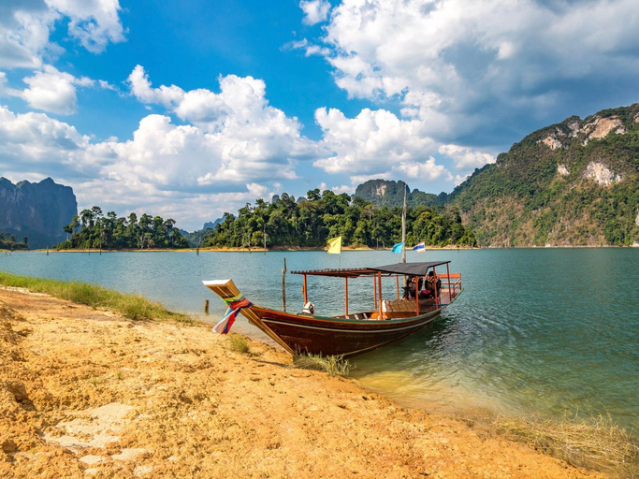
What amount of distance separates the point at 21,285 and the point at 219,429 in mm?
21366

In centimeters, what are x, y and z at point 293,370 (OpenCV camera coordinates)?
(-72, 360, 969)

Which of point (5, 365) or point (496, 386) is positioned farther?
point (496, 386)

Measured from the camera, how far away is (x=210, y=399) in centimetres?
688

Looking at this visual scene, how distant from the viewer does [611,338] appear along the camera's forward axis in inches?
559

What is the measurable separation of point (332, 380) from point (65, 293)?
50.7ft

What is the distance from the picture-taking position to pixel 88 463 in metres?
4.33

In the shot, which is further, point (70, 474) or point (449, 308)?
point (449, 308)

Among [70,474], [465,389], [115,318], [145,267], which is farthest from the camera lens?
[145,267]

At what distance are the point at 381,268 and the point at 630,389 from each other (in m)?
7.72

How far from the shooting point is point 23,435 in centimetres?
449

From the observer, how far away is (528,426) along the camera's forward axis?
6.93m

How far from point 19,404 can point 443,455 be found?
255 inches

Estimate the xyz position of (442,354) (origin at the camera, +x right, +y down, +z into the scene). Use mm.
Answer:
(4457, 4190, 12836)

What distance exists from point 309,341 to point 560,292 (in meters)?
24.0

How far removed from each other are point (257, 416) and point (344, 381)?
11.7 feet

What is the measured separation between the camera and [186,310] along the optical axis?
2079 cm

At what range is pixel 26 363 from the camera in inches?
266

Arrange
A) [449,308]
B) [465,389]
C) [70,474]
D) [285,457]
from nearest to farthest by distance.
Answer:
[70,474], [285,457], [465,389], [449,308]

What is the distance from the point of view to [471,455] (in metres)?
5.62

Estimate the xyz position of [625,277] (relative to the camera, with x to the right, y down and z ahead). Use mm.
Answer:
(29014, 3648, 33504)

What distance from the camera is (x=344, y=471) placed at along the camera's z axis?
16.0 feet

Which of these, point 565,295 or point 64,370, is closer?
point 64,370
